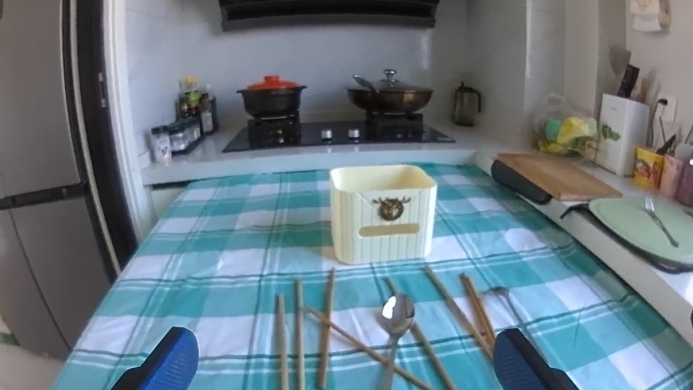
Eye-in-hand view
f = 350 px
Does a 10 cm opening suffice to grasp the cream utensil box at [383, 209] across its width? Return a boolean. false
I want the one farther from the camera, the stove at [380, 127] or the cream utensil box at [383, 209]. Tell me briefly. Farther: the stove
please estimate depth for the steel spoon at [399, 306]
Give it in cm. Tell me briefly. 43.4 cm from the camera.
